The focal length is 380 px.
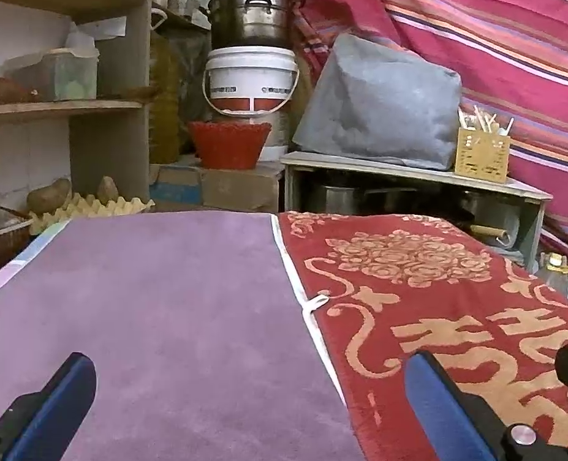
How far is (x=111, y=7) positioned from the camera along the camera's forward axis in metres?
0.803

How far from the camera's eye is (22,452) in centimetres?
5.6

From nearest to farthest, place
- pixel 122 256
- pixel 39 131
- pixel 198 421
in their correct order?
pixel 198 421 → pixel 122 256 → pixel 39 131

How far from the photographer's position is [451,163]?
994mm

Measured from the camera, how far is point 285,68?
113.1 centimetres

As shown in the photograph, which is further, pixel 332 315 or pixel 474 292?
pixel 474 292

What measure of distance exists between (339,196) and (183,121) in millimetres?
587

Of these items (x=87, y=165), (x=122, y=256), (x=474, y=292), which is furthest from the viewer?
(x=87, y=165)

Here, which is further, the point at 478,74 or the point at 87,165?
the point at 478,74

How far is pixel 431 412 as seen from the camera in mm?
91

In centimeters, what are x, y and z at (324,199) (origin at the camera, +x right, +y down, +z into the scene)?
(11.8, -9.0, 110.0)

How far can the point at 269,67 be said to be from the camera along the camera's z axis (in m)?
1.095

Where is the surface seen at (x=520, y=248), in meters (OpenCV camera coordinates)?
(0.699, 0.044, 0.959)

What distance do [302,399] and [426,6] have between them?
1332 mm

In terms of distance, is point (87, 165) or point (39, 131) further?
point (87, 165)

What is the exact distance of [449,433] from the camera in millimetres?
79

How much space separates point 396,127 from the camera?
1.001m

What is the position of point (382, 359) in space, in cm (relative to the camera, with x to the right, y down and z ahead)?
(7.8, 9.9, 27.6)

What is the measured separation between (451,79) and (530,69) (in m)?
0.484

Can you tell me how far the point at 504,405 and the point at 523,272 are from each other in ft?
0.977

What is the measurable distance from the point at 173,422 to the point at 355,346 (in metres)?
0.158

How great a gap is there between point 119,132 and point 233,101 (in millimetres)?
376

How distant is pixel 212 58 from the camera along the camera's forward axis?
1114 mm
